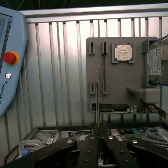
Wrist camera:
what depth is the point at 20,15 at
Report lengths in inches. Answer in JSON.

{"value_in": 14.5}

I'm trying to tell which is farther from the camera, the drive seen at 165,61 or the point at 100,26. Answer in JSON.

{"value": "point at 100,26"}

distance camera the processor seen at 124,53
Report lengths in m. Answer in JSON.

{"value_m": 0.381}

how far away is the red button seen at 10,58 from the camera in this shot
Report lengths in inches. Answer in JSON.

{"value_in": 14.0}

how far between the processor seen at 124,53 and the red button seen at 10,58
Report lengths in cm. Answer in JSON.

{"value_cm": 30.3}

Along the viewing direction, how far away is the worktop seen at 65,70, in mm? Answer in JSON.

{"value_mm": 411}

